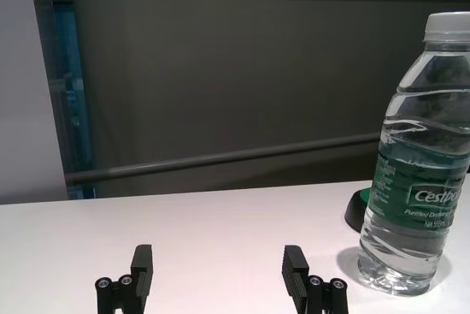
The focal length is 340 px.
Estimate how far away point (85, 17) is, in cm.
76.0
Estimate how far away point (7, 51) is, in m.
0.416
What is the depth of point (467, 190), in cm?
48.8
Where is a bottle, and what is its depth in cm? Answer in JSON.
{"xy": [420, 164], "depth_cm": 24.4}
